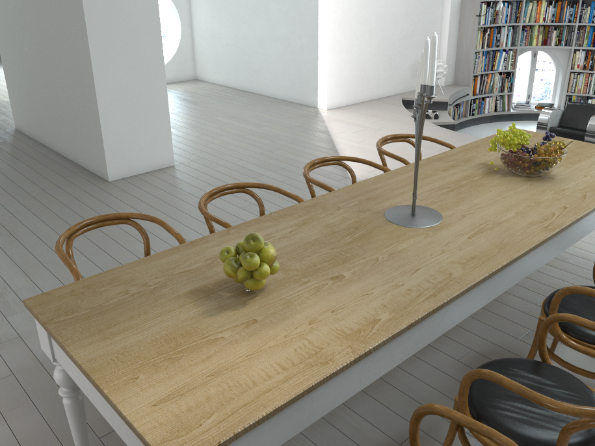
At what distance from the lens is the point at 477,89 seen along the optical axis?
9637mm

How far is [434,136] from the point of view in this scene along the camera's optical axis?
266 inches

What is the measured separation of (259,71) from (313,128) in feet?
7.42

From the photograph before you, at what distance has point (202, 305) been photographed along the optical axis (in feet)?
6.53

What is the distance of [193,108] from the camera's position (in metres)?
8.21

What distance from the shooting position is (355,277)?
215 cm

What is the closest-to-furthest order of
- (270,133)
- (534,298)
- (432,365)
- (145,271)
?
(145,271) < (432,365) < (534,298) < (270,133)

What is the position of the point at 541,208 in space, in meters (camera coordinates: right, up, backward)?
(1.16, 0.07, -2.72)

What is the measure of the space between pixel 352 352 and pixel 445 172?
1738mm

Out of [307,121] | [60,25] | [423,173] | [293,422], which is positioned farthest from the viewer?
[307,121]

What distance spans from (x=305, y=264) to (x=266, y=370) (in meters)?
0.64

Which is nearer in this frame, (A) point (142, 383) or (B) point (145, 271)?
(A) point (142, 383)

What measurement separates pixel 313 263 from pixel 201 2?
8.40 meters

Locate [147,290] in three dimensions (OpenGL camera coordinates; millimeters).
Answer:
(-535, -243, -2085)

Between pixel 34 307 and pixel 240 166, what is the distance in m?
3.94

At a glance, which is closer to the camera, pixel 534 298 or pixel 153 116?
pixel 534 298

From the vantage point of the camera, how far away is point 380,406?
2666 millimetres

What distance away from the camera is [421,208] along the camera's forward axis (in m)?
2.71

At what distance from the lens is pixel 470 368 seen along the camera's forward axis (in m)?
2.90

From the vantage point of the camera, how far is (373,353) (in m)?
1.85

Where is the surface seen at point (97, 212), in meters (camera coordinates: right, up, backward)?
(-1.65, 0.09, -4.79)

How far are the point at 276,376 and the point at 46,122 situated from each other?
561 cm

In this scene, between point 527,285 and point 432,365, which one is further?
point 527,285
